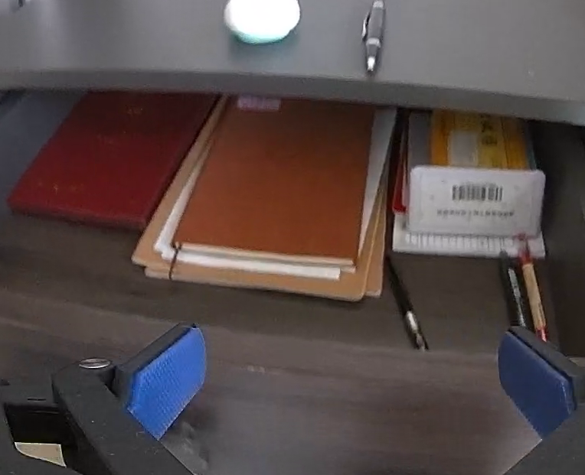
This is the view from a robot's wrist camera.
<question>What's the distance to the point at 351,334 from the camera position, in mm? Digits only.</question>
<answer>399</answer>
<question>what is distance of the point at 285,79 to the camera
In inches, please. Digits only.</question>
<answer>15.1</answer>
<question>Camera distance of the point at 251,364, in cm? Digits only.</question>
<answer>24.8</answer>
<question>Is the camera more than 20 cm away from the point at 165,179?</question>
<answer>yep</answer>
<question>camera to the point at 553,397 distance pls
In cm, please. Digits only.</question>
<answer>9.7</answer>
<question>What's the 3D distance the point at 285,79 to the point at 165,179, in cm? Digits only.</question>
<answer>17.3</answer>
